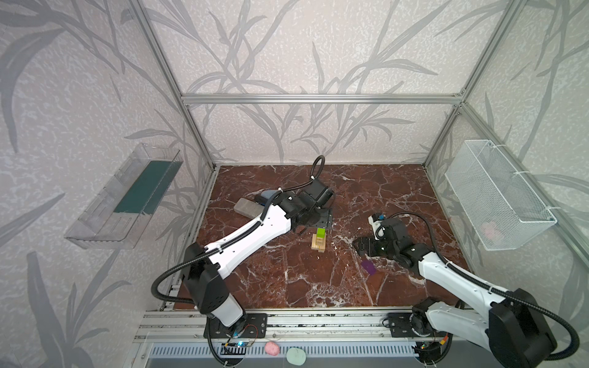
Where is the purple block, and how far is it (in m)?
(367, 265), 0.886 m
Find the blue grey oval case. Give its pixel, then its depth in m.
(267, 194), 1.075 m
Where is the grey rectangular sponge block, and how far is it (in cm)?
(248, 208), 102.3 cm
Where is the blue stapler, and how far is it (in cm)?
(261, 200), 104.6 cm
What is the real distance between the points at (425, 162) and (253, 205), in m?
0.958
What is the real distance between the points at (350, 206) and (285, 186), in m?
0.343
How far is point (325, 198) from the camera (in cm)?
60.8
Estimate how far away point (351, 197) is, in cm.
111.2
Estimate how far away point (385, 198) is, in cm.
110.0
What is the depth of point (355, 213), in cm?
104.3
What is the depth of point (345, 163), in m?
1.260
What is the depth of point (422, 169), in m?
1.238
